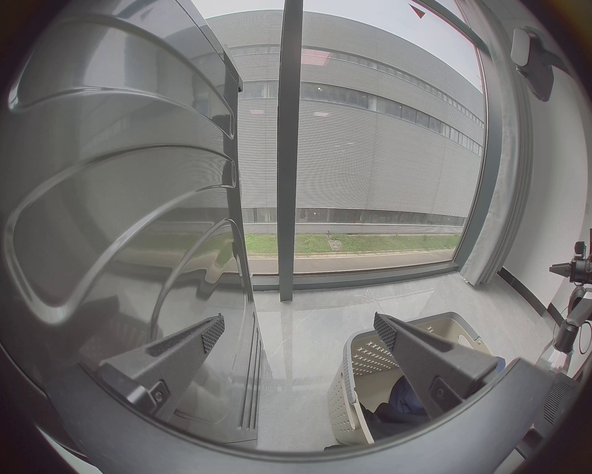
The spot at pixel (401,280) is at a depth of 95.4 centimetres.
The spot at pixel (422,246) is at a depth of 96.1 centimetres.
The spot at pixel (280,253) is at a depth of 67.9 centimetres.
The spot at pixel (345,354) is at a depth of 26.0 centimetres.
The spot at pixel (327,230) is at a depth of 83.4 centimetres.
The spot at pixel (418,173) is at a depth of 72.6 centimetres.
